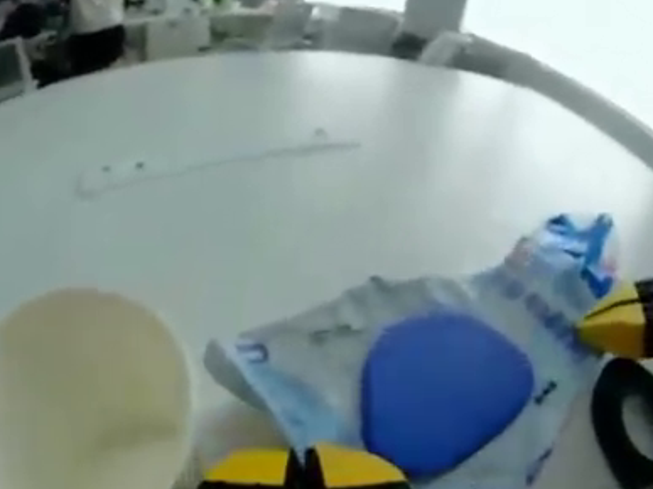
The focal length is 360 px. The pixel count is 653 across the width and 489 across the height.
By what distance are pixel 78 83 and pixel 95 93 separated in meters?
0.16

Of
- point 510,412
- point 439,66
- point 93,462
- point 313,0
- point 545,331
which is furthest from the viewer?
point 313,0

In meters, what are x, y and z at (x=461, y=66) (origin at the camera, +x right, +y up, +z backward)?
(1.016, 1.359, -2.320)

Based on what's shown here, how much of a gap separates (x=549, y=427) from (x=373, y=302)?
0.390 feet

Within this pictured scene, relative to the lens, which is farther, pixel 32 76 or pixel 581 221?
pixel 32 76

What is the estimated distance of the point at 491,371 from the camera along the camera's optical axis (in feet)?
0.53

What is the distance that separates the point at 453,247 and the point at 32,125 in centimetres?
58.1

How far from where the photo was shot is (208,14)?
7.796ft

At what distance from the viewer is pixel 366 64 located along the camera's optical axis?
838mm

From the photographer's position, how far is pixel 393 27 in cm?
205.6

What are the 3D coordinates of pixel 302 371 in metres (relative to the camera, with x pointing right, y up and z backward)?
(-0.009, -0.050, -0.134)

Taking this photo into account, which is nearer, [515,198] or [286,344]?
[286,344]

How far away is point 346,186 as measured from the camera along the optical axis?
0.30 metres

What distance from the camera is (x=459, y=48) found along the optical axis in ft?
3.92

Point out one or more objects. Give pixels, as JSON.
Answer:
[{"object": "cream bowl", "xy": [71, 413]}]

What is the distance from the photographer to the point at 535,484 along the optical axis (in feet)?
0.41

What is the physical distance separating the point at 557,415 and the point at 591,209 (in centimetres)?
38.9

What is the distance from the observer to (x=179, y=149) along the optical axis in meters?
0.33
